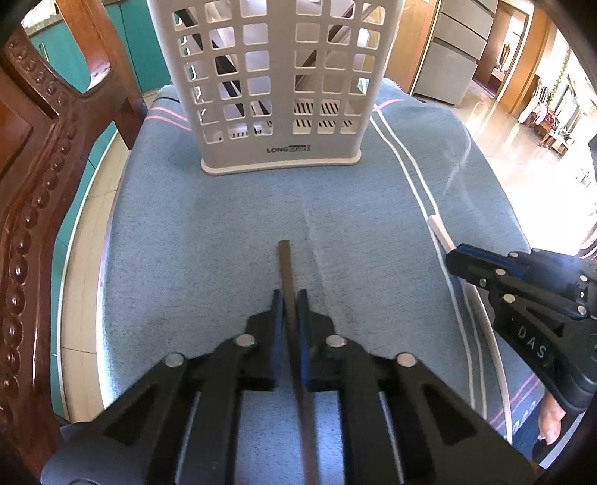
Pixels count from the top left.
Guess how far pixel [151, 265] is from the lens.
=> 12.1cm.
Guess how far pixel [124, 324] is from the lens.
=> 9.6cm.
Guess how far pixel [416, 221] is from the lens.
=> 15.3cm.
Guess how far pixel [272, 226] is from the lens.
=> 14.9cm.
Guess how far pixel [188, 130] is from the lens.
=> 18.4cm.
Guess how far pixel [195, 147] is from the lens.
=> 18.1cm.
